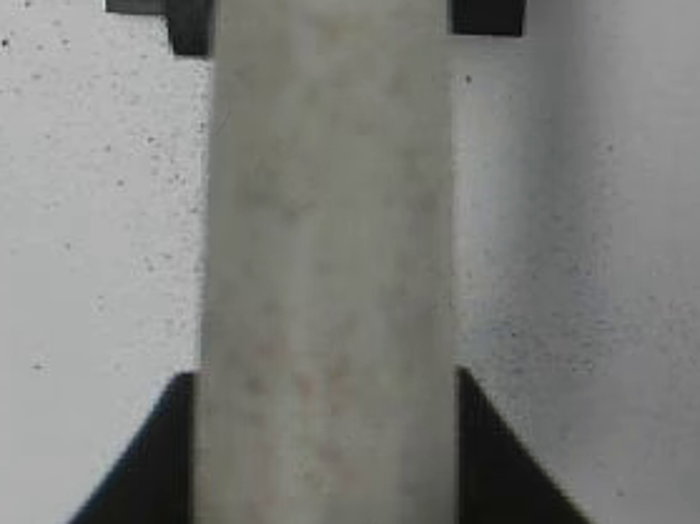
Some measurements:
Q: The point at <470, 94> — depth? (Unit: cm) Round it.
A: Depth: 23cm.
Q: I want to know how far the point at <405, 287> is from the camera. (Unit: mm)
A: Looks like 82mm.
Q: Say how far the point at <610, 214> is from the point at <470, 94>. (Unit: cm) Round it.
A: Best guess: 4cm.
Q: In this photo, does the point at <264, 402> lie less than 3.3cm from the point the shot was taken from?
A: nope
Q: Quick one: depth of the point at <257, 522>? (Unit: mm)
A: Approximately 81mm.
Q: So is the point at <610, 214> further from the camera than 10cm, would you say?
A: yep
